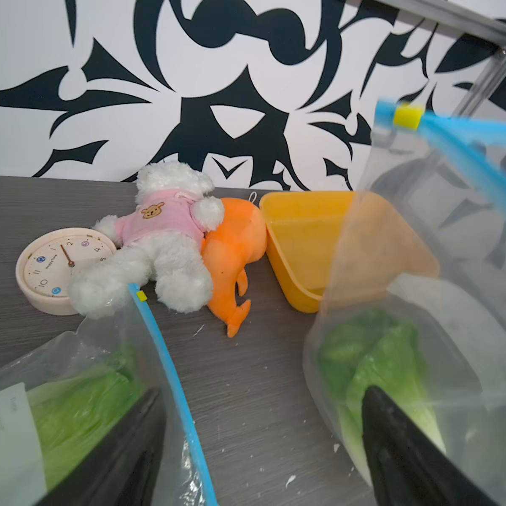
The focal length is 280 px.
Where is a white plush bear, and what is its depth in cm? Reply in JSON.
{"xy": [156, 236], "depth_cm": 41.0}
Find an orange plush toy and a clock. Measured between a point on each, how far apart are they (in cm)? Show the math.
Orange plush toy: pixel (235, 243), depth ~ 45.7 cm
Clock: pixel (66, 250), depth ~ 41.6 cm
Difference across the image ~ 24.6 cm
Depth difference = 45.7 - 41.6 = 4.1 cm
Total distance = sqrt(difference across the image**2 + depth difference**2) = sqrt(24.6**2 + 4.1**2) = 24.9 cm
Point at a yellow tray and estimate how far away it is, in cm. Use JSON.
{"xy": [302, 216], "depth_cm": 65.0}
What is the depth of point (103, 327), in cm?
32.6
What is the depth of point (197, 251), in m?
0.410
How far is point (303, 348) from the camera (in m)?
0.453
